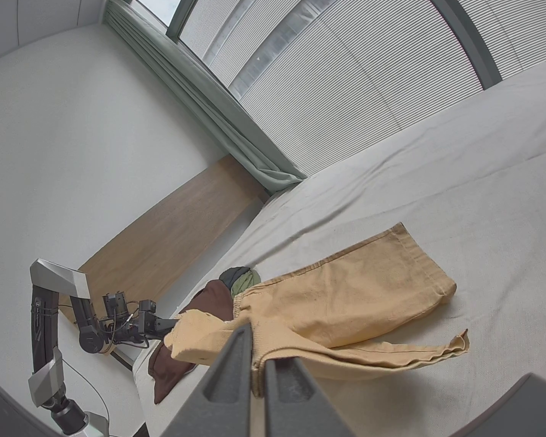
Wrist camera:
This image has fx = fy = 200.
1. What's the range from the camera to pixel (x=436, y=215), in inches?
The camera is 13.6 in from pixel (x=436, y=215).
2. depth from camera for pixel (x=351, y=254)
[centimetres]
Maybe 43.8 cm.
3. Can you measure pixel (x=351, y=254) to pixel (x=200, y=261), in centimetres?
Estimated: 90.2 cm.
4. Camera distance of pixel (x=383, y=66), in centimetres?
Roughly 80.5 cm from the viewpoint.
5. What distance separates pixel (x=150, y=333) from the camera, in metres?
0.400 m or so.
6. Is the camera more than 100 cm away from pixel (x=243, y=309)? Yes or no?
no
